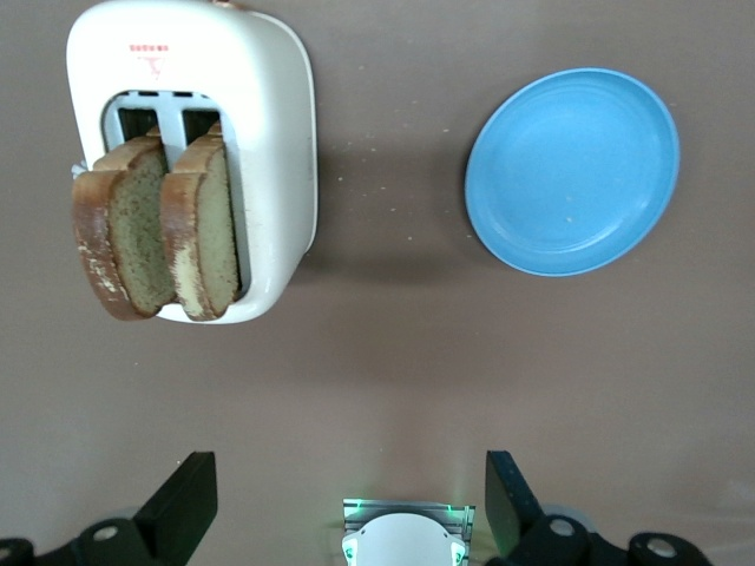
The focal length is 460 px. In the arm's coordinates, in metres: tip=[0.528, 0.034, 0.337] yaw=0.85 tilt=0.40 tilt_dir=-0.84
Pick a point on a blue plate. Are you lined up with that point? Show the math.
Blue plate: at (572, 170)
Where the gripper would land: (385, 192)
Error right in the image: about 0.186 m
Error up in the image: about 0.022 m
Image right, in the arm's axes = (cos(yaw), sin(yaw)) = (cos(0.85), sin(0.85)) = (0.660, 0.751)
Image up, in the arm's axes = (-sin(yaw), cos(yaw)) = (-0.751, 0.660)
Move = error right * image right + error up * image up = 0.186 * (0.660, 0.751) + 0.022 * (-0.751, 0.660) = (0.106, 0.154) m
New position = tip + move = (0.528, 0.034) + (0.106, 0.154) = (0.634, 0.188) m
Length of the move = sqrt(0.106^2 + 0.154^2) = 0.187 m
Lined up (within 0.02 m)? 0.187 >= 0.02, so no
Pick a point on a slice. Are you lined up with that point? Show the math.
Slice: at (116, 195)
Where the gripper would land: (385, 192)
Error right in the image: about -0.144 m
Error up in the image: about 0.061 m
Image right, in the arm's axes = (cos(yaw), sin(yaw)) = (cos(0.85), sin(0.85)) = (0.660, 0.751)
Image up, in the arm's axes = (-sin(yaw), cos(yaw)) = (-0.751, 0.660)
Move = error right * image right + error up * image up = -0.144 * (0.660, 0.751) + 0.061 * (-0.751, 0.660) = (-0.141, -0.068) m
New position = tip + move = (0.528, 0.034) + (-0.141, -0.068) = (0.387, -0.034) m
Length of the move = sqrt((-0.141)^2 + (-0.068)^2) = 0.157 m
Lined up (within 0.02 m)? 0.157 >= 0.02, so no
